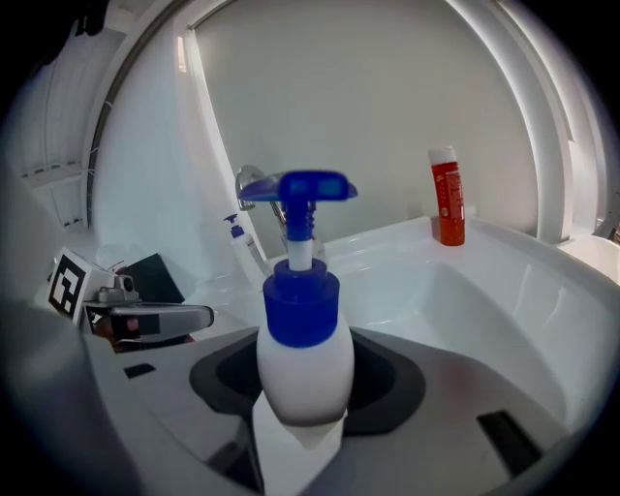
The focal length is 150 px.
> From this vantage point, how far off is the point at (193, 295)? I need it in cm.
49.0 cm, roughly.
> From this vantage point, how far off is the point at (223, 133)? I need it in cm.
45.3 cm, roughly.
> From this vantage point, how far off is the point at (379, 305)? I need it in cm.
29.8 cm, roughly.
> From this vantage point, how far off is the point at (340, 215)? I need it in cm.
49.1 cm, roughly.
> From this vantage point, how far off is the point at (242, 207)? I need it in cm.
19.3 cm, roughly.
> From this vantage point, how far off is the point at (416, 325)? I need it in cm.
24.9 cm, roughly.
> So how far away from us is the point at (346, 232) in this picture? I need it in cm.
50.5 cm.
